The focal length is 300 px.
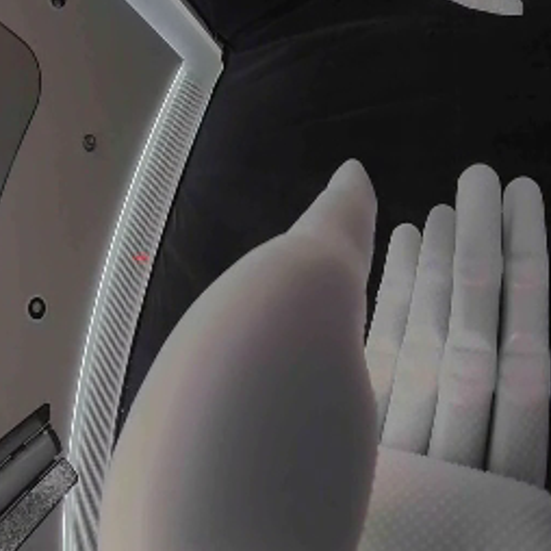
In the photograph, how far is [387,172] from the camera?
0.77 meters

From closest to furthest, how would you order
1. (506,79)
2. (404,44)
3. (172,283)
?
(506,79) → (404,44) → (172,283)

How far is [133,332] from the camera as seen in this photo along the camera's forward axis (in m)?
1.30

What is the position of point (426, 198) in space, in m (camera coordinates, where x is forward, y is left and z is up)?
(0.676, -0.383, 0.164)

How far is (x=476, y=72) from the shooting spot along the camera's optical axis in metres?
0.68

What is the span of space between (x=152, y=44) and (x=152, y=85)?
0.19 m

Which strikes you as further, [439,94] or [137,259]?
[137,259]

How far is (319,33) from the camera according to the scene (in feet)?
3.92

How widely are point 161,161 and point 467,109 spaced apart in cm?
136.4

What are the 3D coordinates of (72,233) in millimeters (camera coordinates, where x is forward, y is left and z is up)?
(1115, 884, 154)

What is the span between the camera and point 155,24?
4.230 feet

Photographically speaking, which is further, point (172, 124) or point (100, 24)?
point (172, 124)

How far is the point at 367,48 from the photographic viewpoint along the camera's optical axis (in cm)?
97.8

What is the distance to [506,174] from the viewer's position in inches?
21.92

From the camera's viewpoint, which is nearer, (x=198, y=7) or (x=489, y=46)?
(x=489, y=46)

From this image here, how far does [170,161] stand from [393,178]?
1.16 m

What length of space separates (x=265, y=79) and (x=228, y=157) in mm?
375

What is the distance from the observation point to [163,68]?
1.39 metres

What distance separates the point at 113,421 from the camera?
3.896 feet

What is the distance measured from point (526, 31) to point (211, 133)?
1.42 m

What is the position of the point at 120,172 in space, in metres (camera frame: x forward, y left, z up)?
(1.277, 0.744, 0.394)

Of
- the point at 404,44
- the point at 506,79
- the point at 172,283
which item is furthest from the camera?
the point at 172,283

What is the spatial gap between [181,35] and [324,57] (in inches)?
33.08
